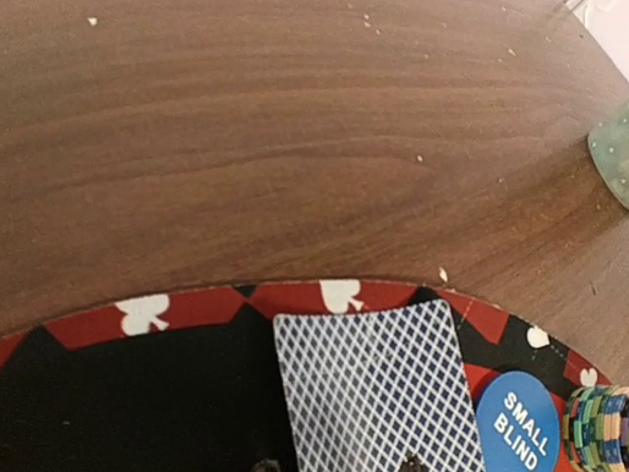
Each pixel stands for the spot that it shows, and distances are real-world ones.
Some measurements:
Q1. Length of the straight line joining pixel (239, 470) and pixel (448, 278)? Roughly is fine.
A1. 10 cm

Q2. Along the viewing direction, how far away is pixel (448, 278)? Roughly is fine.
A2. 15 cm

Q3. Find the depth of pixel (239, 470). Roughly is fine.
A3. 9 cm

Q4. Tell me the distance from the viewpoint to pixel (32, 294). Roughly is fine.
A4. 10 cm

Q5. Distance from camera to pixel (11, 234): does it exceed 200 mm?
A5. no

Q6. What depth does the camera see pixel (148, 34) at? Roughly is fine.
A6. 15 cm

